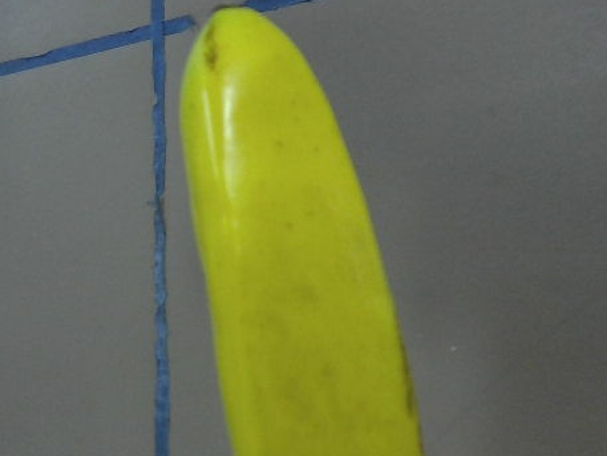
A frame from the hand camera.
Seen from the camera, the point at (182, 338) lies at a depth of 0.349 m.
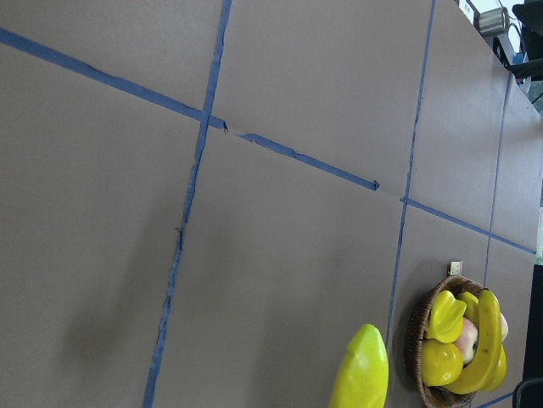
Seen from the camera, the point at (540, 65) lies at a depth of 1.041 m.
